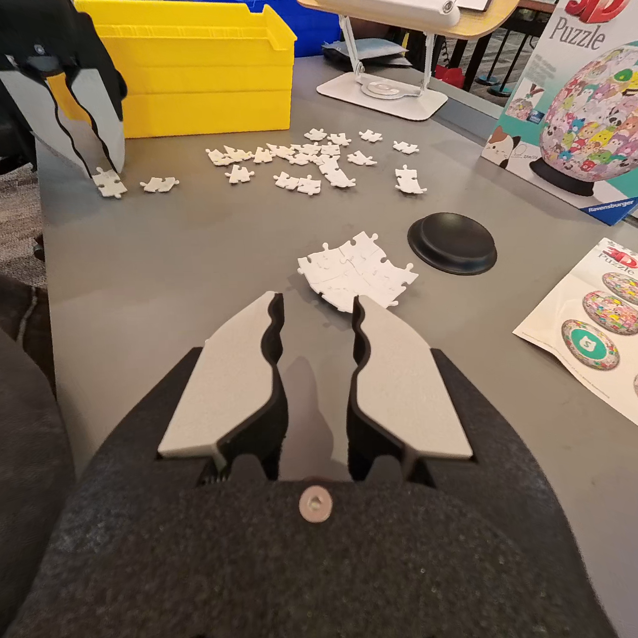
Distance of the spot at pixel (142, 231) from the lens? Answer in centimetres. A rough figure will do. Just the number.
27

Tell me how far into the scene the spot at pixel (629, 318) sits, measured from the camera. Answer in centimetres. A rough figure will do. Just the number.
23

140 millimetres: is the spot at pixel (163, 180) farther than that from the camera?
Yes.

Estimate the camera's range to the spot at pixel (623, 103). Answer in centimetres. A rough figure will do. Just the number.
27

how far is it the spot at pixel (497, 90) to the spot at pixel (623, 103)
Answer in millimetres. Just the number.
3396

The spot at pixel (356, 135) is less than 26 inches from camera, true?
Yes.

